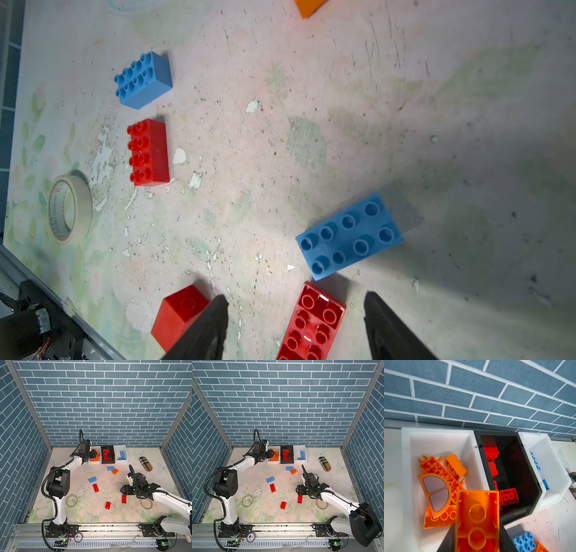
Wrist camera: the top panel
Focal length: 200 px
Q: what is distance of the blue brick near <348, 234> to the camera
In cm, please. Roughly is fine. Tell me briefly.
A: The blue brick near <348, 234> has a depth from the camera of 13 cm.
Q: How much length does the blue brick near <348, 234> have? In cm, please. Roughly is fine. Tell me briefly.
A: The longest measurement of the blue brick near <348, 234> is around 6 cm.
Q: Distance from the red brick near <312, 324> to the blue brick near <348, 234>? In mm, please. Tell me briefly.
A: Going straight from the blue brick near <348, 234> to the red brick near <312, 324> covers 65 mm.
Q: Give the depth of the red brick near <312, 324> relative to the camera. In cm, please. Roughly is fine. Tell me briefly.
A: From the lens, the red brick near <312, 324> is about 14 cm away.
